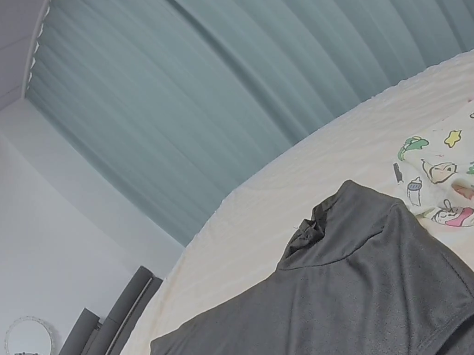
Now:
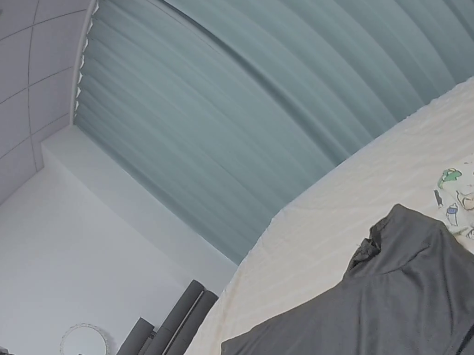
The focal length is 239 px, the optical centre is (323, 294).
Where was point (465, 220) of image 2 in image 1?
[432, 199]
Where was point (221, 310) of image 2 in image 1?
[159, 302]
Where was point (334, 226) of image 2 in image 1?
[279, 208]
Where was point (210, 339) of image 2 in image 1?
[145, 334]
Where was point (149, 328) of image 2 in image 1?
[94, 319]
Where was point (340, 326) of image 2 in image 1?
[268, 330]
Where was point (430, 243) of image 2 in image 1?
[384, 226]
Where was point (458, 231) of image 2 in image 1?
[422, 212]
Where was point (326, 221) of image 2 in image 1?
[272, 202]
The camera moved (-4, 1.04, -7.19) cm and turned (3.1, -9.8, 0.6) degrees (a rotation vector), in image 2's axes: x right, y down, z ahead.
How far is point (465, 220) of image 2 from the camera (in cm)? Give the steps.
Match in image 1: (432, 199)
Lens distortion: too large to triangulate
Estimated depth ≈ 25.8 cm
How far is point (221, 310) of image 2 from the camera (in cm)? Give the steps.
Match in image 1: (159, 302)
Lens distortion: too large to triangulate
Estimated depth ≈ 90.4 cm
